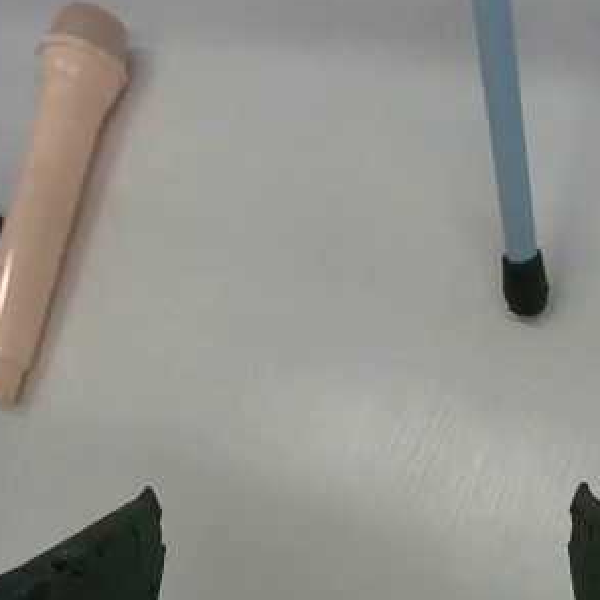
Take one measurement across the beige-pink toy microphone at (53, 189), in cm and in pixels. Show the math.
Physical size ≈ 23.0 cm
Endpoints: (5, 402), (96, 6)
Size in pixels = sqrt((96 - 5)^2 + (402 - 6)^2) = 406 px
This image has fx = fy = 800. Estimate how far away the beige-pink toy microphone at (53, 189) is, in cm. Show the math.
Distance from the camera = focal length * physical size / size in pixels = 800 * 23.0 / 406 = 45.3 cm
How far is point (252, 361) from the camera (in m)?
0.391
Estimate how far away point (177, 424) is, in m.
0.396
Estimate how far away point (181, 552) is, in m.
0.375
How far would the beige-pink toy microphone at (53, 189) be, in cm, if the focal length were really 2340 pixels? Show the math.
Distance from the camera = focal length * physical size / size in pixels = 2340 * 23.0 / 406 = 132.6 cm
